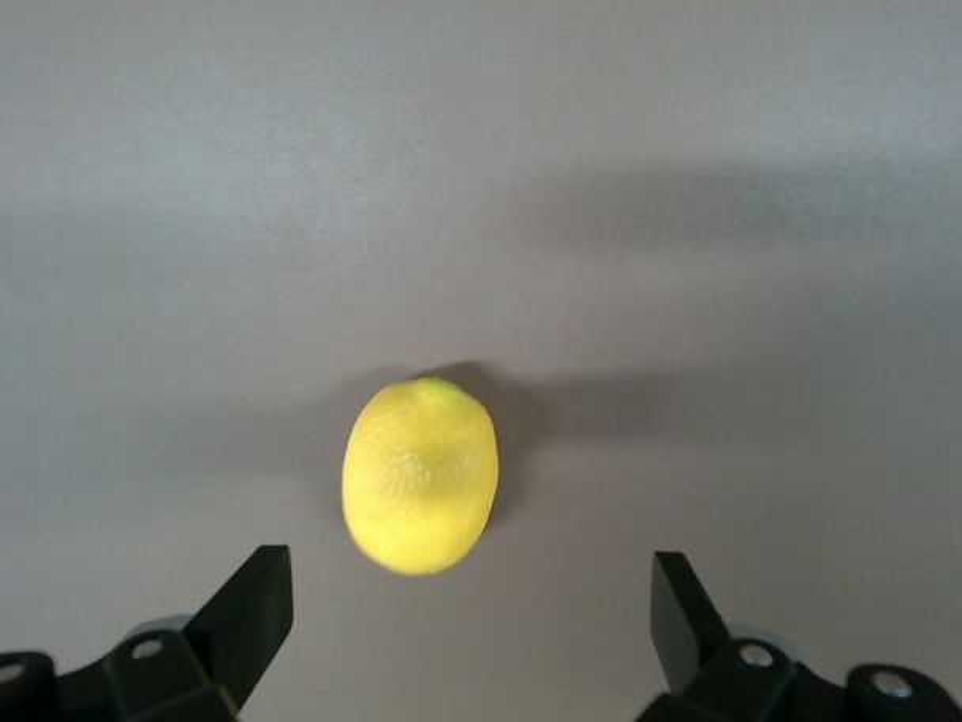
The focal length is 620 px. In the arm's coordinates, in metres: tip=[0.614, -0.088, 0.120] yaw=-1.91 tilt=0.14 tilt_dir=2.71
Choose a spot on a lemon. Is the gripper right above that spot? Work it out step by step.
Lemon: at (420, 472)
Going straight down, the gripper lands at: (487, 465)
Error right in the image: about -0.024 m
Error up in the image: about 0.003 m
Image right, in the arm's axes = (cos(yaw), sin(yaw)) = (cos(-1.91), sin(-1.91)) = (-0.333, -0.943)
Image up, in the arm's axes = (-sin(yaw), cos(yaw)) = (0.943, -0.333)
Move = error right * image right + error up * image up = -0.024 * (-0.333, -0.943) + 0.003 * (0.943, -0.333) = (0.011, 0.022) m
New position = tip + move = (0.614, -0.088) + (0.011, 0.022) = (0.625, -0.066) m
Length of the move = sqrt(0.011^2 + 0.022^2) = 0.025 m
Lined up (within 0.02 m)? 0.025 >= 0.02, so no
